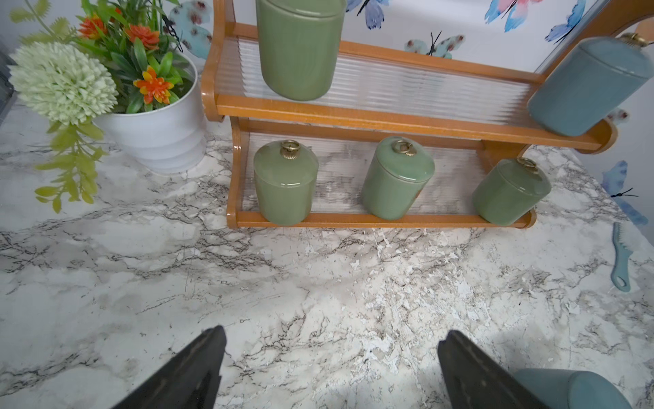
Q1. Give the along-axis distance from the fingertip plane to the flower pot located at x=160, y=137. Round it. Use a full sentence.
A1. The approach depth from the fingertips to the flower pot located at x=160, y=137 is about 8 inches.

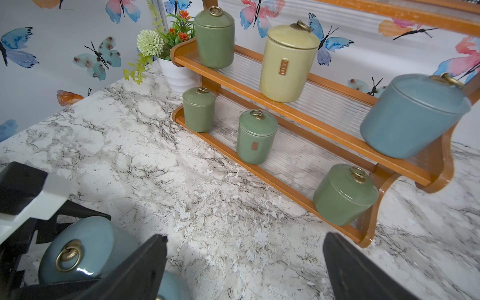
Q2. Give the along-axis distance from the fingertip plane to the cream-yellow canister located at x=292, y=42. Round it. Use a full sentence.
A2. The approach depth from the fingertips to the cream-yellow canister located at x=292, y=42 is about 8 inches.

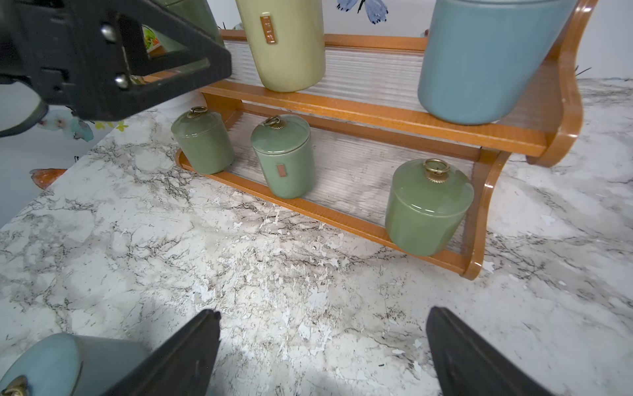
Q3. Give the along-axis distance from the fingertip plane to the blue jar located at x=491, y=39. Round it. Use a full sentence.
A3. The approach depth from the fingertips to the blue jar located at x=491, y=39 is about 4 inches.

